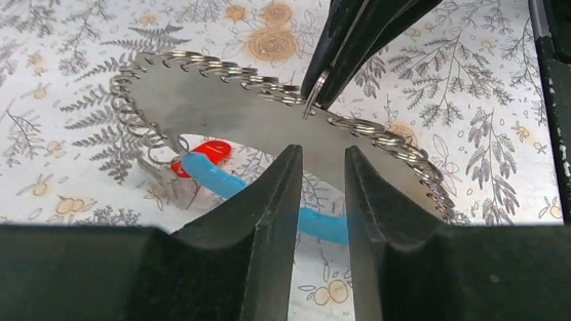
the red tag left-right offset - 75 mm left
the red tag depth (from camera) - 275 mm
